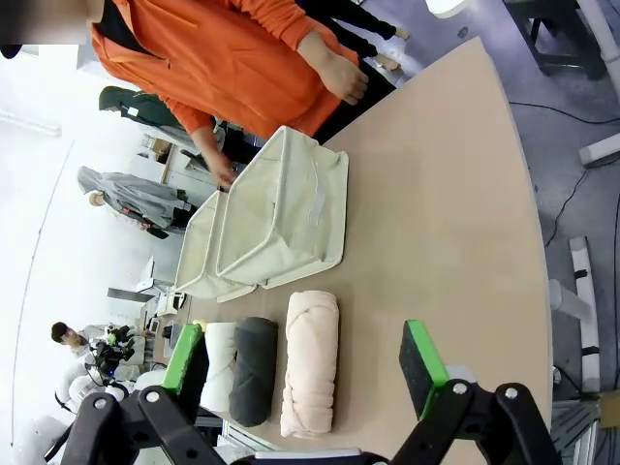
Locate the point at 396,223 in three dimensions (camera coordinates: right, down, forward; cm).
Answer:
(11.8, -2.3, 47.7)

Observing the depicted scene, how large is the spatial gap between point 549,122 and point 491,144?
102.7 cm

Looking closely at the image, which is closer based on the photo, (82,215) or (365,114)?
(365,114)

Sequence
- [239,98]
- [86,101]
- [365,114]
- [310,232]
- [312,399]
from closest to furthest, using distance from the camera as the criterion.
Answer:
[312,399] < [310,232] < [365,114] < [239,98] < [86,101]

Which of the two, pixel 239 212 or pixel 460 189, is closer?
pixel 460 189

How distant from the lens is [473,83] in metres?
0.411

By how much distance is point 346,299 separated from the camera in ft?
1.727

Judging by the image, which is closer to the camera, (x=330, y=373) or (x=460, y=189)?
(x=460, y=189)

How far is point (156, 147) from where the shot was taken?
4853 millimetres

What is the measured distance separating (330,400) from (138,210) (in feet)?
8.833

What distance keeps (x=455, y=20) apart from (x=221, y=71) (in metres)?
1.599

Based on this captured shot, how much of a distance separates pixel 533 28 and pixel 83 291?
583.1 cm

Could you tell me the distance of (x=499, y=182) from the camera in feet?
1.153

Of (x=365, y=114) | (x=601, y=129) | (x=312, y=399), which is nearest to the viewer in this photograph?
(x=312, y=399)

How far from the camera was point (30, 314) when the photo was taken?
3.957m

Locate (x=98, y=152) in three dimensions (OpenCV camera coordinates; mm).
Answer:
(-3675, -1513, 5175)

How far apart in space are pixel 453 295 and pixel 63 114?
6279 mm

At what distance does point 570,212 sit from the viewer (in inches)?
37.19

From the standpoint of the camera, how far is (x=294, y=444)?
52.8 centimetres

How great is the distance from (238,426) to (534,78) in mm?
1593

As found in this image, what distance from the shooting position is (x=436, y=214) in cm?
42.1

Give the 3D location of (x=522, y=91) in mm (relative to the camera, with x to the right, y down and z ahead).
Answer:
(874, -615, 1179)

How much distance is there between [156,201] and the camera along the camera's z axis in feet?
8.640
